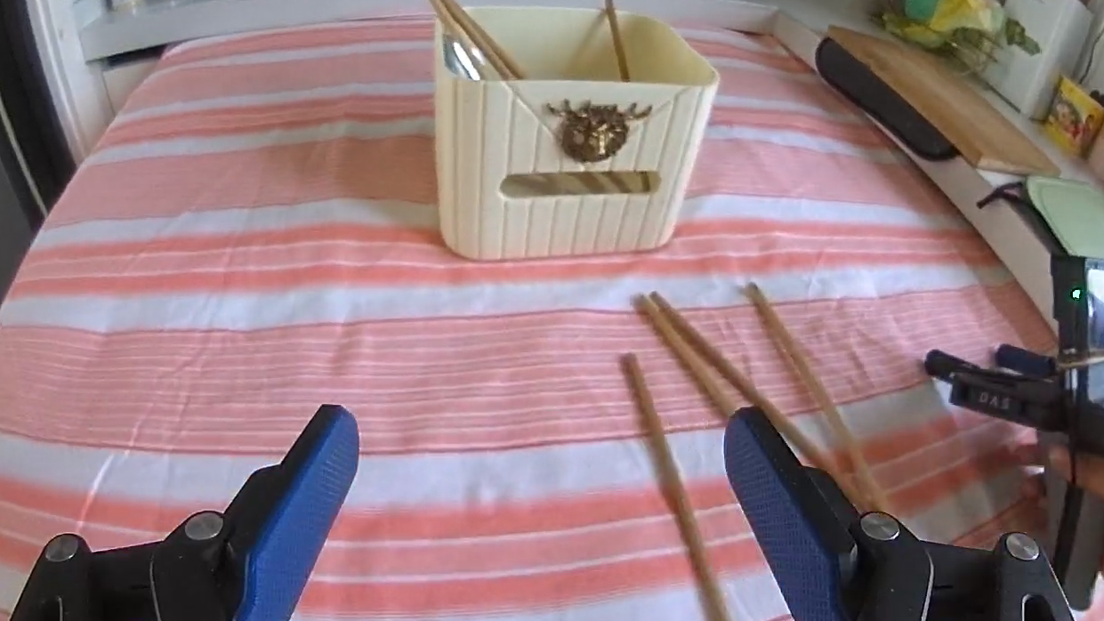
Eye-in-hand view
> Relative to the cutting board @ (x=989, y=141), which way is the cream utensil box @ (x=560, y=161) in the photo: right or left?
left
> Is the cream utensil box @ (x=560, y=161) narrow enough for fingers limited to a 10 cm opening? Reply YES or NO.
NO
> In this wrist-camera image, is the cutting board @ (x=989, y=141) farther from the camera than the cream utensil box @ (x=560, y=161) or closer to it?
farther
